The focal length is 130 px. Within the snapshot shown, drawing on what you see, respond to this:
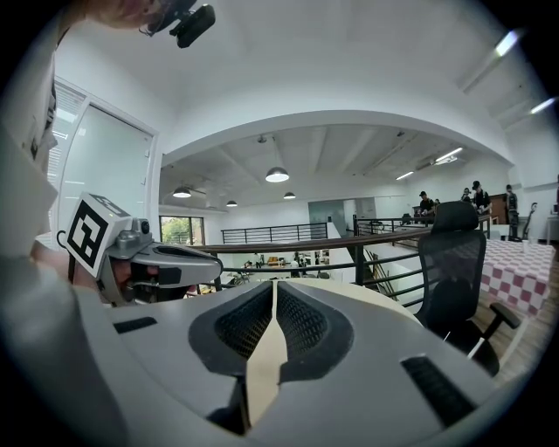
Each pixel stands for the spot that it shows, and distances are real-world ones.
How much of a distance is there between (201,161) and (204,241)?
4.38m

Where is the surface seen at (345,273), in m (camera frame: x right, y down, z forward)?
(2.305, 1.894, 4.091)

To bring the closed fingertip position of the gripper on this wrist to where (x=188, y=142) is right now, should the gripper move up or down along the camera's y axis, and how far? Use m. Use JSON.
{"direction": "up", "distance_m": 0.954}

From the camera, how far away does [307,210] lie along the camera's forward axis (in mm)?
6787

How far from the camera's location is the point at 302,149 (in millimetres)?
4260

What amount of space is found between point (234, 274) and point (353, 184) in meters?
8.35

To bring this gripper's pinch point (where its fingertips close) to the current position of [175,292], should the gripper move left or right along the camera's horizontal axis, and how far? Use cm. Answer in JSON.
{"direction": "left", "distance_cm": 12.4}

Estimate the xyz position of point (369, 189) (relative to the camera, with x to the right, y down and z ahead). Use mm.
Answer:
(4793, -1538, 6059)

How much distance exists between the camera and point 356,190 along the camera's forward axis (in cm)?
621.5

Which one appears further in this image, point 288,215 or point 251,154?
point 288,215

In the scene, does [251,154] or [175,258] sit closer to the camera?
[175,258]

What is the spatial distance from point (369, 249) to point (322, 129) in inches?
197.97

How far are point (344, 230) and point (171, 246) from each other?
24.779 ft

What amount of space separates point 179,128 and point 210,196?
3.37m

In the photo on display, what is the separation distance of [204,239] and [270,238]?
11.776 ft

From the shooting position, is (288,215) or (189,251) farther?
(288,215)

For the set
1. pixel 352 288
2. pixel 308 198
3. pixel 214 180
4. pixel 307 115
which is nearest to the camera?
pixel 352 288

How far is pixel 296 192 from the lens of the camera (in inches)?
263.44

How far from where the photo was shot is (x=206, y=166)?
430.2cm

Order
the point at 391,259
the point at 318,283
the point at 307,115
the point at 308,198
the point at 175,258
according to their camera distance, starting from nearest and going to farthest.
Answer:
1. the point at 175,258
2. the point at 318,283
3. the point at 391,259
4. the point at 307,115
5. the point at 308,198

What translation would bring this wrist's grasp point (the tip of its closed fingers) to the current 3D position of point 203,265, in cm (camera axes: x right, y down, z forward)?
(-8.5, 0.4, 3.7)

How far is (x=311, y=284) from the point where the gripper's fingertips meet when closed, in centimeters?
83.2

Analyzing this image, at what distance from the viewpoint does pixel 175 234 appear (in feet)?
17.04

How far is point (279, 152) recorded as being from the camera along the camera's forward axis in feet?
14.31

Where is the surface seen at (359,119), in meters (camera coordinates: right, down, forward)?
(0.848, -1.053, 1.061)

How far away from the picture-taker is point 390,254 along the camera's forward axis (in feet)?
11.53

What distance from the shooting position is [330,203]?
671.4cm
